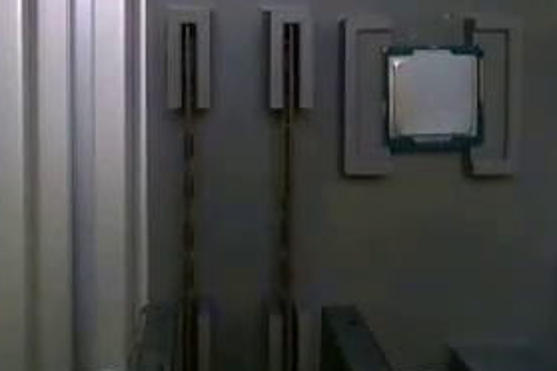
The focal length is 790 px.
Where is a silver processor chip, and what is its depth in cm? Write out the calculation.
Position in the image: (436, 90)
Opposite edges: (434, 48), (434, 144)
Apparent size = 144 - 48 = 96 px
Real size ~ 3.5 cm
Depth = focal length * real size / apparent size = 790 * 3.5 / 96 = 28.8 cm
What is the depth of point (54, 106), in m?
0.305
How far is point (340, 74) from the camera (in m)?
0.292
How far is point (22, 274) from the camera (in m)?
0.308
